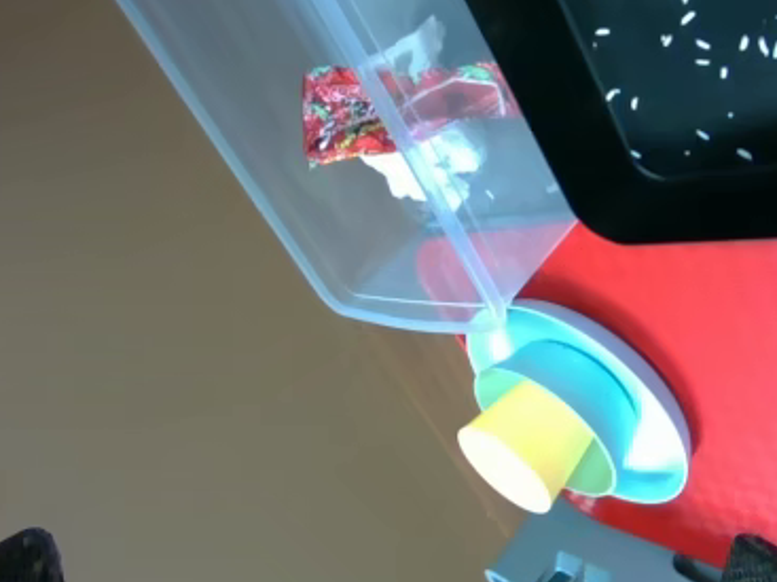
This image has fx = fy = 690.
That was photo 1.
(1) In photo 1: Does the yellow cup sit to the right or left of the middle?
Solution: Right
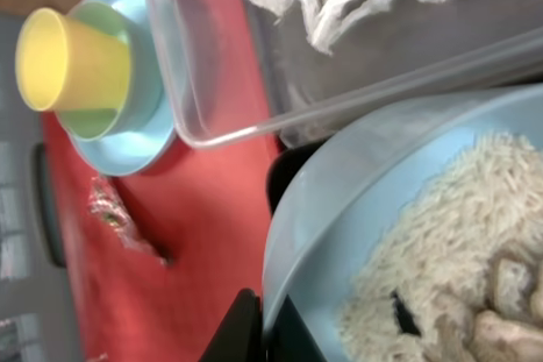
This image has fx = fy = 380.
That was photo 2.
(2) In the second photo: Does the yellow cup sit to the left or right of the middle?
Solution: Left
